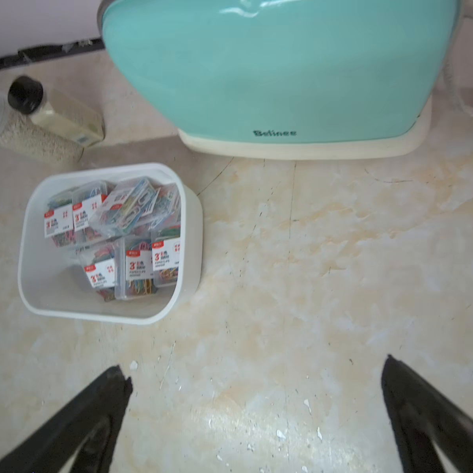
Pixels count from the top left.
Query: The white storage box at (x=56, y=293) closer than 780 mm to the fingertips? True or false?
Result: true
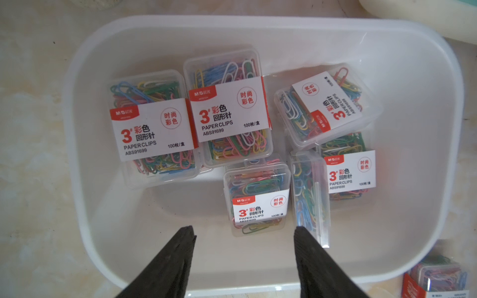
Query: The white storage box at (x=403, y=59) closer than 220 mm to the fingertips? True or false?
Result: true
